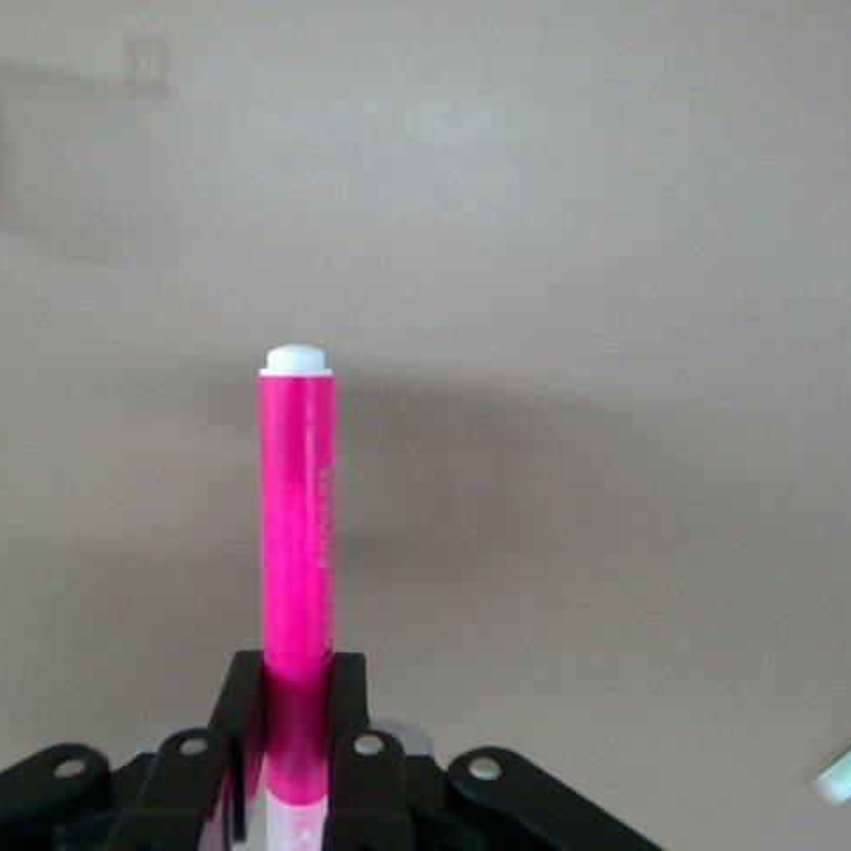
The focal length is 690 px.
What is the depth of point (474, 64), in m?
0.321
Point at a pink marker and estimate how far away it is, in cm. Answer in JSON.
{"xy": [296, 385], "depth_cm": 13.1}
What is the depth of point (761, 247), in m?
0.330
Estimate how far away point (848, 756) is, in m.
0.390
